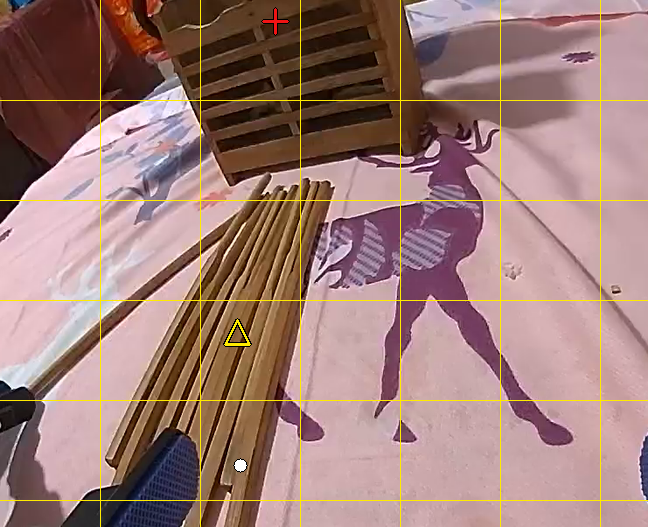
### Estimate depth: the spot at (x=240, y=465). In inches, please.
7.2

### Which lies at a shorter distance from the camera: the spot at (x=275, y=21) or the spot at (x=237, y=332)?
spot at (x=237, y=332)

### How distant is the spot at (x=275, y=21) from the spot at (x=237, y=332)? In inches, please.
7.2

